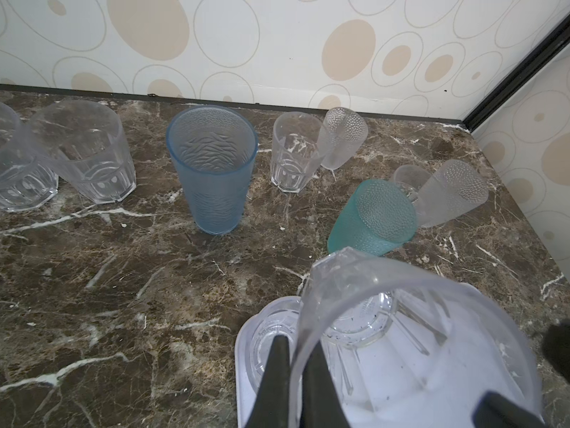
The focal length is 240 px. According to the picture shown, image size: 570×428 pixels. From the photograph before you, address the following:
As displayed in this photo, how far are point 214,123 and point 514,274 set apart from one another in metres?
0.546

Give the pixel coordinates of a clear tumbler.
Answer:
[417, 334]

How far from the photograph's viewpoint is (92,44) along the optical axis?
37.9cm

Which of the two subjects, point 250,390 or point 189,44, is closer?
point 250,390

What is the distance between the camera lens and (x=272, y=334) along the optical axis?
0.908ft

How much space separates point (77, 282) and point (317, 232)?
302 mm

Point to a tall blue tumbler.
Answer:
(213, 166)

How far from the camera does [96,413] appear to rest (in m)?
0.232

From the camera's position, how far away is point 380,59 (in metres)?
0.477

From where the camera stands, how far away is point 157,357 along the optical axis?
0.260m

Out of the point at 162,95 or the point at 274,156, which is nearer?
the point at 274,156

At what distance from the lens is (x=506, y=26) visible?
457 mm

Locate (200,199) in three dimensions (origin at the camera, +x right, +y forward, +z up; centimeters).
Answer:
(-8.8, 25.5, 1.4)

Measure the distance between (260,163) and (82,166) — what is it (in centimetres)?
23.0

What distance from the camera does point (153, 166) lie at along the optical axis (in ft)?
1.200

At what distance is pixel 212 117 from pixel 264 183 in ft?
0.505

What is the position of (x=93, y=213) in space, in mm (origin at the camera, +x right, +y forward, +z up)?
(-245, 317, 1)

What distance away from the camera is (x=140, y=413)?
0.780 feet

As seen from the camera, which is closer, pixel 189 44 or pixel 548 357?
pixel 548 357
